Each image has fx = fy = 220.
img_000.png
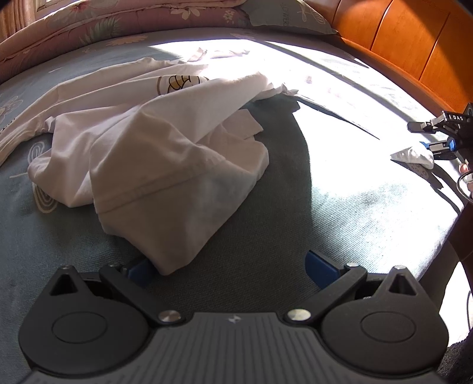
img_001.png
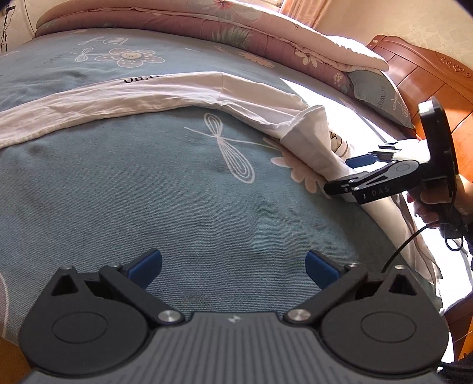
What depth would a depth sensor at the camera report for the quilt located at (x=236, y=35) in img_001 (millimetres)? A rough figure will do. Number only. 720
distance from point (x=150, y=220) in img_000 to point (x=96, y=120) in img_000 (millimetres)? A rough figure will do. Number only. 147
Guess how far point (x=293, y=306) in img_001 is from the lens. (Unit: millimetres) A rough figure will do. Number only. 165
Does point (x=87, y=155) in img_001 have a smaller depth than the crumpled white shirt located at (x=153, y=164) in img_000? No
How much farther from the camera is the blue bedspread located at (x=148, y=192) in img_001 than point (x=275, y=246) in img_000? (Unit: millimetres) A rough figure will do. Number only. 59
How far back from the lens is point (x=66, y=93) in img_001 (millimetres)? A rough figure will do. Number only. 236
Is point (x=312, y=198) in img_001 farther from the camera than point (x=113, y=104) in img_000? Yes
